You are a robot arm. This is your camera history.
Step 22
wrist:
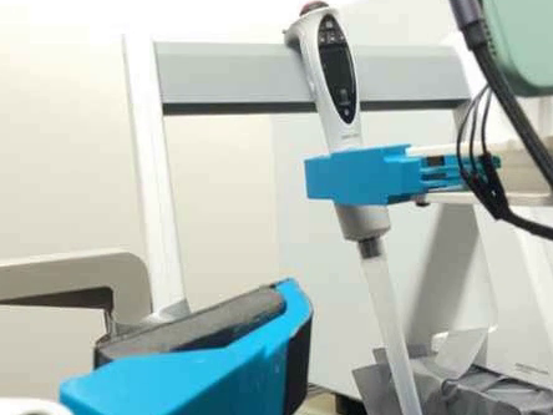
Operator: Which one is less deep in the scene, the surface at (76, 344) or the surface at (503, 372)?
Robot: The surface at (503, 372).
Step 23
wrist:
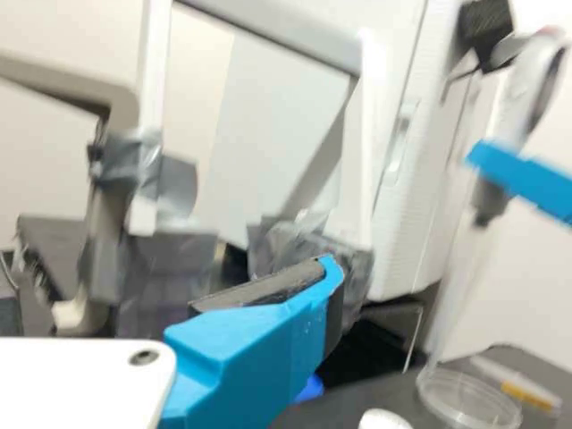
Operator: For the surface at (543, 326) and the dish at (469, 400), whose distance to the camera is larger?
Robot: The surface at (543, 326).
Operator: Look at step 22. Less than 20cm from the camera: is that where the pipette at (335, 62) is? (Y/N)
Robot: N.
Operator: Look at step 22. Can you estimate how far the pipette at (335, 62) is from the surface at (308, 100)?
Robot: 3.5cm.
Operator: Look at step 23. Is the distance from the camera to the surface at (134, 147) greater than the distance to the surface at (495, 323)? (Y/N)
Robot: N.
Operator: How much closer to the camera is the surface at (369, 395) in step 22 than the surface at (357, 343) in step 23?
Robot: 27.0cm.
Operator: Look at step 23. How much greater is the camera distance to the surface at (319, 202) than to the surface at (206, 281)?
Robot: 19.1cm.
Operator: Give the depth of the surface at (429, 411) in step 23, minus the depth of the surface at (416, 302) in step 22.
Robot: -18.4cm.
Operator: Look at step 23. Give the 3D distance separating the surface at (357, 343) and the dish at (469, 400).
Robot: 41.1cm.
